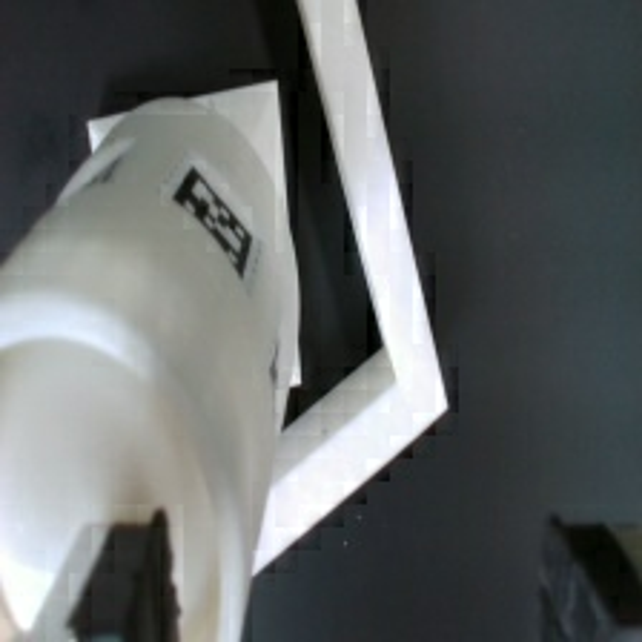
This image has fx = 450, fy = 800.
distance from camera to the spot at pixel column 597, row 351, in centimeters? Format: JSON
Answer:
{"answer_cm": 26.7}
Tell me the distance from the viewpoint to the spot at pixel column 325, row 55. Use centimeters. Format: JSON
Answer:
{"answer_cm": 19.3}
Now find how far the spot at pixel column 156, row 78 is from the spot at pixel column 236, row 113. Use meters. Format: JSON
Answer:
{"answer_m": 0.042}
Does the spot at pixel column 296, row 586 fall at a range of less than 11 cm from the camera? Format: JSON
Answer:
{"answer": false}
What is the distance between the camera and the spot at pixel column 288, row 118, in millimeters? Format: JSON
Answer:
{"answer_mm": 226}
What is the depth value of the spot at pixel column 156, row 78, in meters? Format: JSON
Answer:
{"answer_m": 0.216}
